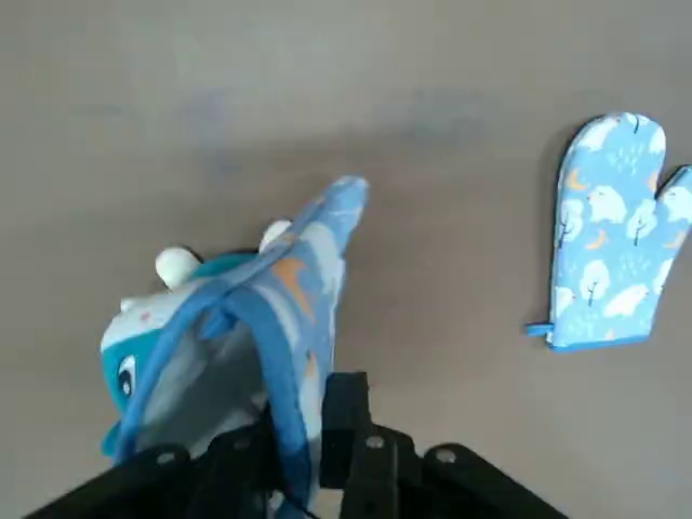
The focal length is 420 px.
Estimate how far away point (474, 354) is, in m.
0.494
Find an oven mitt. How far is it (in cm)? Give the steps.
Pixel: (621, 229)
Opposite edges: (594, 347), (642, 116)
Apparent size = √((642 - 594)² + (347 - 116)²) = 236 px
Actual size ≈ 25.7 cm
Distance = focal length × actual size / apparent size = 420 × 25.7 / 236 = 45.7 cm
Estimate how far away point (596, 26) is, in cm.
37.8
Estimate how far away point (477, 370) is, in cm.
50.3
